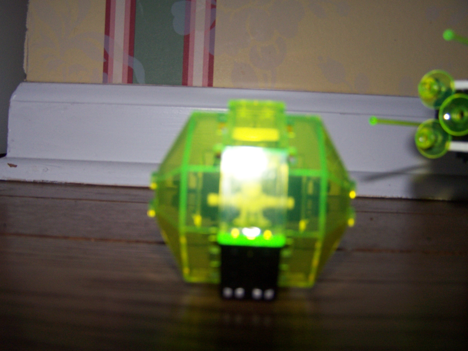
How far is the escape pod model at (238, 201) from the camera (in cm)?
15.2
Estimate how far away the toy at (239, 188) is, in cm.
15.2
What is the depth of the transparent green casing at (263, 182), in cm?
15.2
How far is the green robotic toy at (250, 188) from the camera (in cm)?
15.2
